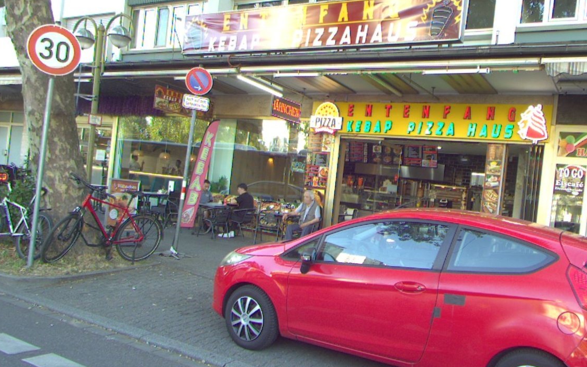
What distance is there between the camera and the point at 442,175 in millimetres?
14882

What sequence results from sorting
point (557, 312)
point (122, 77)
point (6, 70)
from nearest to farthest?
point (557, 312) → point (122, 77) → point (6, 70)

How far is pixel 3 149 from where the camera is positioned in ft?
63.2

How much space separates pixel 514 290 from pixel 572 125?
6079 mm

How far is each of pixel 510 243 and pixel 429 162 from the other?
986 centimetres

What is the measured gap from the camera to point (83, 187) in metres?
7.57

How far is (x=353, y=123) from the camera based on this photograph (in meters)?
10.9

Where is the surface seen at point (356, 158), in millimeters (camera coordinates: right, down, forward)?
(1820, -678, 14671)

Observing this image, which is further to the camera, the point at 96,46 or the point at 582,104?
the point at 96,46

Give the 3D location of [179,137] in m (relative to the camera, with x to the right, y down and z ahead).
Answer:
(-4.68, -1.81, 22.07)

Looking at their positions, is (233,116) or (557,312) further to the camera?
(233,116)

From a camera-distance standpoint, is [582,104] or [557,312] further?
[582,104]

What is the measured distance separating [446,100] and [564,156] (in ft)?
7.91

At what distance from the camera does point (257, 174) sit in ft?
46.4

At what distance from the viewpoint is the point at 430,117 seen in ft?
32.5

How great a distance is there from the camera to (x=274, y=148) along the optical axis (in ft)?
40.9

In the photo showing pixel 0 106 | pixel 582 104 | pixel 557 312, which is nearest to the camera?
pixel 557 312

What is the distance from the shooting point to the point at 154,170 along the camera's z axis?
22.4 meters

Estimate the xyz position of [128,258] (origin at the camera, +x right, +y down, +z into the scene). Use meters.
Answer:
(-2.42, 1.07, 7.86)

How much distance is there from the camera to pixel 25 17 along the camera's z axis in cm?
706

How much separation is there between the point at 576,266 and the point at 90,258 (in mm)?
6353

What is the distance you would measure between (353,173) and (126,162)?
7207mm

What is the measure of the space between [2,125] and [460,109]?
54.4 feet
